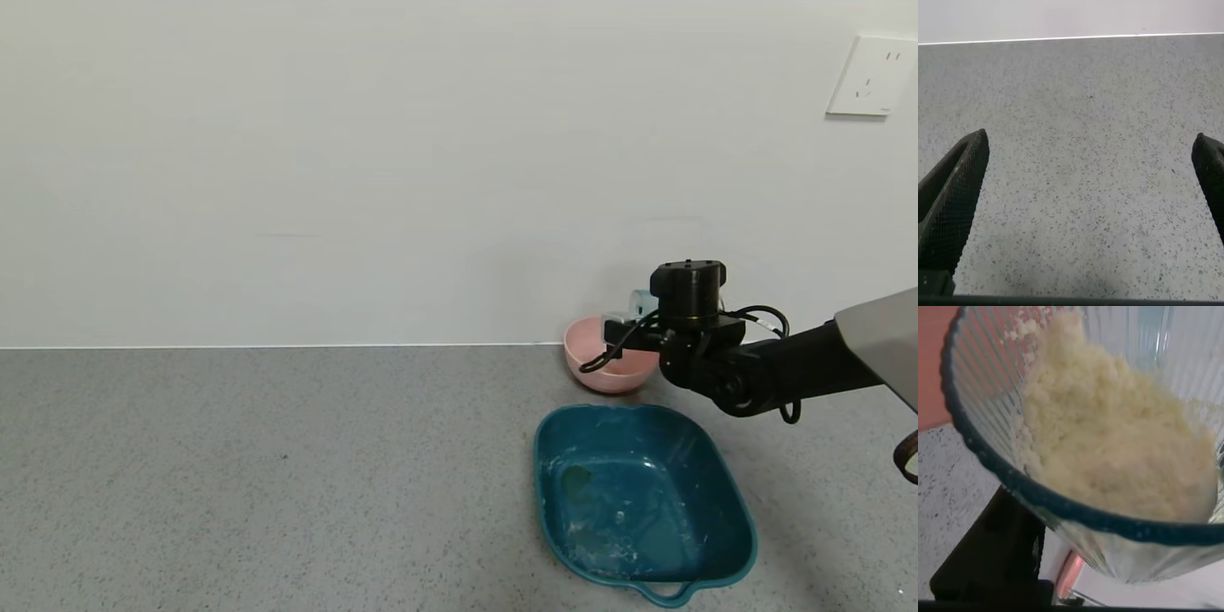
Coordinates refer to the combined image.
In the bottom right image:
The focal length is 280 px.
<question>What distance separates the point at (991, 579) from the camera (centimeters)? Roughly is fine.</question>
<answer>About 7 centimeters.</answer>
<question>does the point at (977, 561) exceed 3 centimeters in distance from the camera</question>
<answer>Yes.</answer>
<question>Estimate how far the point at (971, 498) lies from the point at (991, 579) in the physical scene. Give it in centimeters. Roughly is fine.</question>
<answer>About 20 centimeters.</answer>
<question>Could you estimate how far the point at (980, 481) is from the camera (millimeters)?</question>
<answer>About 262 millimeters.</answer>
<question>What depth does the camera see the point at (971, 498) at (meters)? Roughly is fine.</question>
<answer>About 0.26 meters.</answer>
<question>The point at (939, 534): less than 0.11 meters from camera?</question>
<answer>No.</answer>
